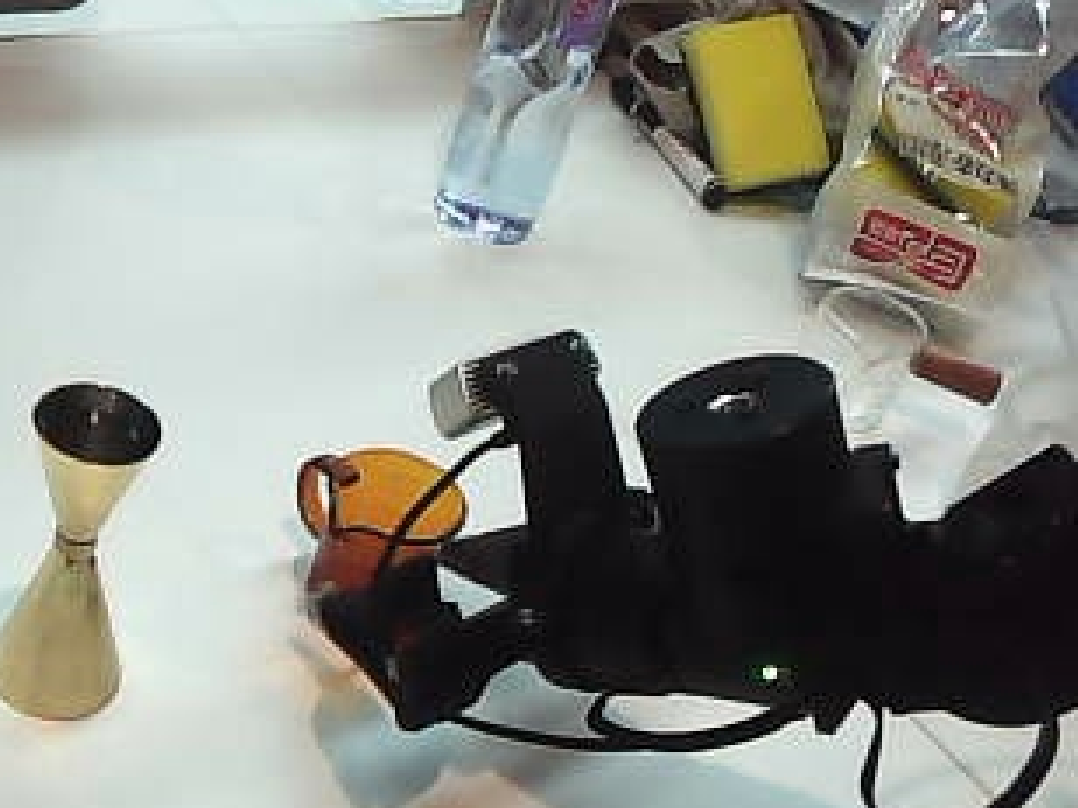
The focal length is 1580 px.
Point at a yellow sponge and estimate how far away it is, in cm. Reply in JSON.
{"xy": [747, 64], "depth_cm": 101.6}
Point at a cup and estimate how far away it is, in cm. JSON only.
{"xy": [358, 494], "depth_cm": 65.5}
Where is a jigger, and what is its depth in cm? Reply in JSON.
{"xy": [54, 662], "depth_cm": 59.3}
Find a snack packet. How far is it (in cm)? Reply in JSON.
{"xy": [932, 190], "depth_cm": 94.8}
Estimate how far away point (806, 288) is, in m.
0.981
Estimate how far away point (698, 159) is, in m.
1.035
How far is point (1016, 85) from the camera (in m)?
0.997
